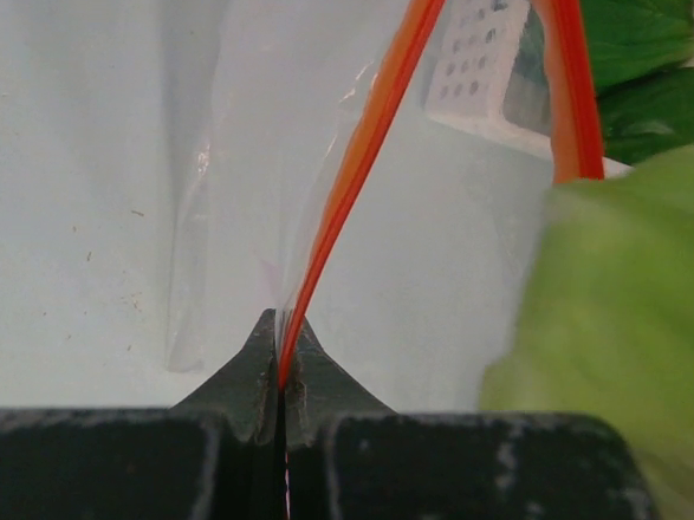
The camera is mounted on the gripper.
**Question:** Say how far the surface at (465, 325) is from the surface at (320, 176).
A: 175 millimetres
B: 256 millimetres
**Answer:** A: 175 millimetres

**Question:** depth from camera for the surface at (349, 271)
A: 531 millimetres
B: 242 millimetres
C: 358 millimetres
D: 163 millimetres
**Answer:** C: 358 millimetres

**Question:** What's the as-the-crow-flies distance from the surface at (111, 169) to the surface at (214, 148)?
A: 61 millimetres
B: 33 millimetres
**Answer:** A: 61 millimetres

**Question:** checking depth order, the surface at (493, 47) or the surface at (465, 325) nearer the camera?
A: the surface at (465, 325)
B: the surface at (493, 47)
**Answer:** B: the surface at (493, 47)

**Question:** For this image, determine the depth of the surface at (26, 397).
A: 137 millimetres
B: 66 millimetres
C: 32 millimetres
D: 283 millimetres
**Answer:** D: 283 millimetres

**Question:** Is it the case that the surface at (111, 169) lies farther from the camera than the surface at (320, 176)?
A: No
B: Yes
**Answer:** A: No

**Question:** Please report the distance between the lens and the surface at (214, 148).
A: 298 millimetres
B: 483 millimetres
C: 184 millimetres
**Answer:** A: 298 millimetres

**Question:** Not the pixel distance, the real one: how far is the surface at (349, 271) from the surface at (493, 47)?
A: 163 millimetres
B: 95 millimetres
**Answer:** A: 163 millimetres

